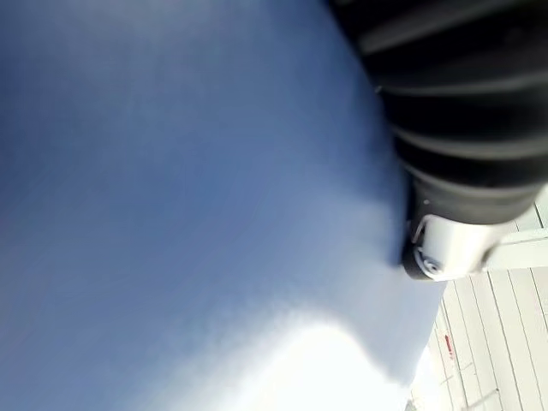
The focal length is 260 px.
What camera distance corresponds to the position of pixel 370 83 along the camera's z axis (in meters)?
0.07

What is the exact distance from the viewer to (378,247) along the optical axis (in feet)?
0.31

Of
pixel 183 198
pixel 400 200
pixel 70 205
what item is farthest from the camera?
pixel 400 200

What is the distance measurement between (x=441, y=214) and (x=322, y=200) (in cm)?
4.1

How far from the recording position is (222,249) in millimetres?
75

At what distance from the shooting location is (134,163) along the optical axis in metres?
0.06

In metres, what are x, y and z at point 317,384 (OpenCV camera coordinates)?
(0.011, 0.055, 0.084)

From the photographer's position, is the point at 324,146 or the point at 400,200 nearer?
the point at 324,146

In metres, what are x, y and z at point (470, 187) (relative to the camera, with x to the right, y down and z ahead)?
(0.052, -0.007, 0.072)

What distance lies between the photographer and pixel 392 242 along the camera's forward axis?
98 millimetres

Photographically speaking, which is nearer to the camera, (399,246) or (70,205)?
(70,205)

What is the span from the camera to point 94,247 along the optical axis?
0.05 metres

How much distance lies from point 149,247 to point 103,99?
34 mm

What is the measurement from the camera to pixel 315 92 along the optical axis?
67mm

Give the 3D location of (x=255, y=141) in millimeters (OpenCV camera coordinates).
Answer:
(-6, -17, 64)

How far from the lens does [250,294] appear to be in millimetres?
78

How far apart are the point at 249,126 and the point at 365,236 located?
0.05 meters

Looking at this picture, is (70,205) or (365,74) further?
(365,74)

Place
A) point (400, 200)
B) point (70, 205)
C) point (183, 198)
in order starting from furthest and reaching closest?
point (400, 200) > point (183, 198) > point (70, 205)

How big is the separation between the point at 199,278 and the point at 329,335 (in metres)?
0.04

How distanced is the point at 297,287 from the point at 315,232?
0.02 metres

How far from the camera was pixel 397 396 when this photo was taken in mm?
120

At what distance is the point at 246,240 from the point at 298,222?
0.02m
